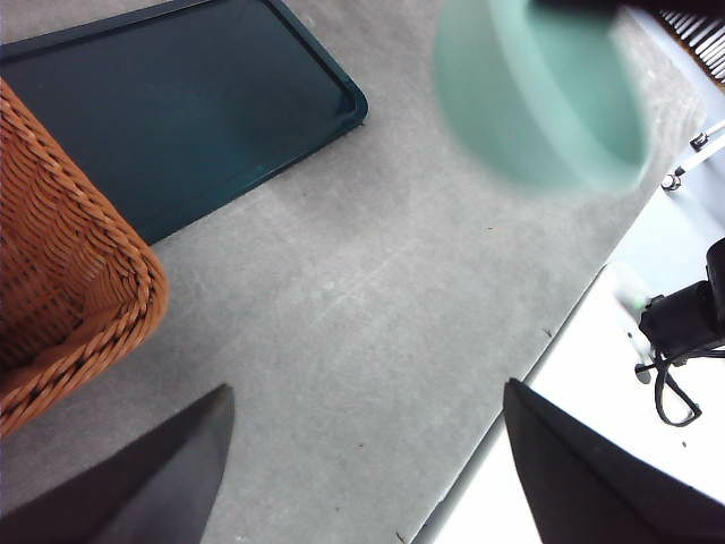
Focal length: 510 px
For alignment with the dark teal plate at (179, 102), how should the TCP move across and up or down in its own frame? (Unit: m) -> left: 0.142; up: 0.055
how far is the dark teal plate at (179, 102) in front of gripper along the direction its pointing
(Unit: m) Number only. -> 0.296
